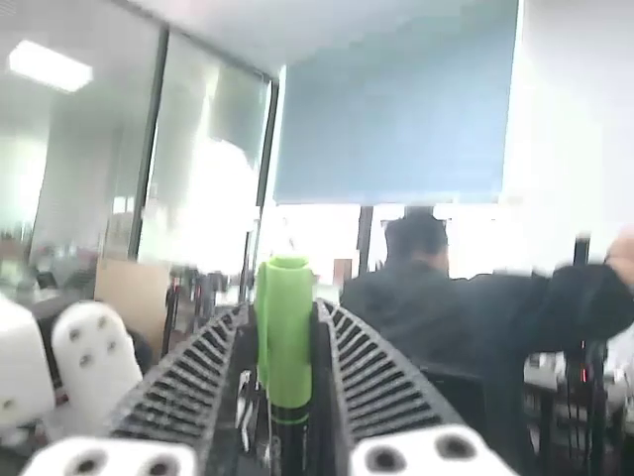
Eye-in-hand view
what is distance between the spot at pixel x=375, y=106 and the spot at pixel x=580, y=47
(in feet) Just the number.
4.0
what is distance between the spot at pixel x=282, y=153 and the spot at pixel x=123, y=210
(in feet) Just the number.
4.2
what is distance between the spot at pixel x=499, y=130 and the spot at pixel x=482, y=349
(in feet) Just the number.
6.9
closer one? the spot at pixel x=499, y=130 / the spot at pixel x=123, y=210
spot at pixel x=499, y=130
